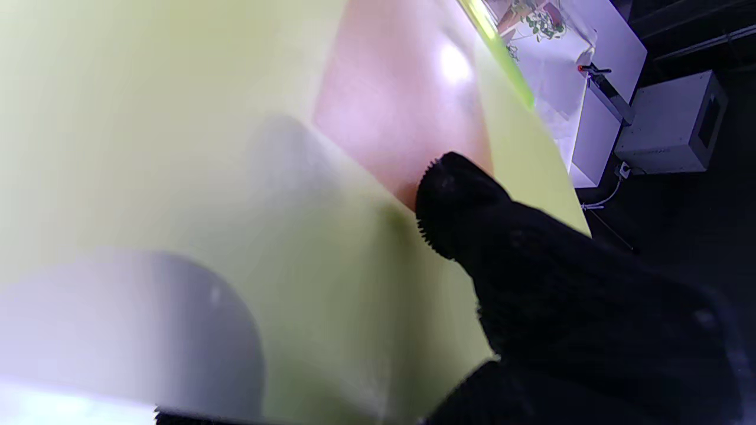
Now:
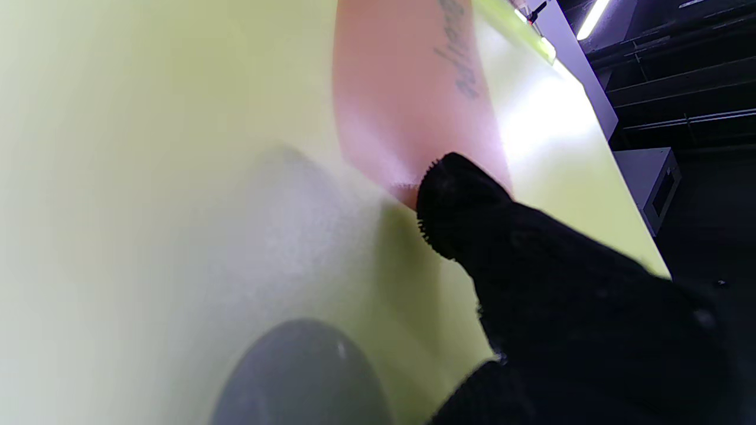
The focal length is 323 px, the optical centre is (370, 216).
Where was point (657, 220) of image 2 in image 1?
[705, 152]
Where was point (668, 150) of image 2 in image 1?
[709, 74]
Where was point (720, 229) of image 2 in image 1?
out of view
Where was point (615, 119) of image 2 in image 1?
[644, 51]
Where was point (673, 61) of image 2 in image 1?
out of view
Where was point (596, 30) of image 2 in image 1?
out of view
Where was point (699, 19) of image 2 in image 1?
out of view
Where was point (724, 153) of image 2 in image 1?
out of view
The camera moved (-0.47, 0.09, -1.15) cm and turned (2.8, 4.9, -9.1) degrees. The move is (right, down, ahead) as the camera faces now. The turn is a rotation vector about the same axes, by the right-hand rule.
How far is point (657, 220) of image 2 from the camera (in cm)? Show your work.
Match in image 1: (705, 152)
Lens distortion: too large to triangulate
Estimated depth ≈ 224.5 cm
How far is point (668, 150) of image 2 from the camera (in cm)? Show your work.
Match in image 1: (709, 74)
Lens distortion: too large to triangulate
Estimated depth ≈ 221.0 cm
